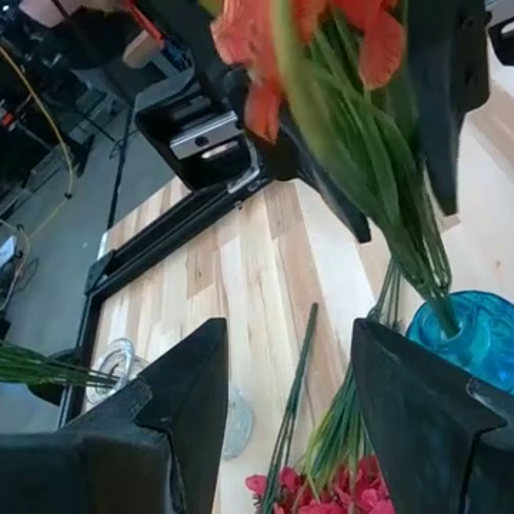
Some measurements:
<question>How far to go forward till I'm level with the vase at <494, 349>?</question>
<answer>8.3 centimeters</answer>
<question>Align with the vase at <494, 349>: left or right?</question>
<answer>right</answer>
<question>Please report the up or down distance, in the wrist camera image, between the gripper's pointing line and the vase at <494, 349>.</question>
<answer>down 5.1 centimeters</answer>
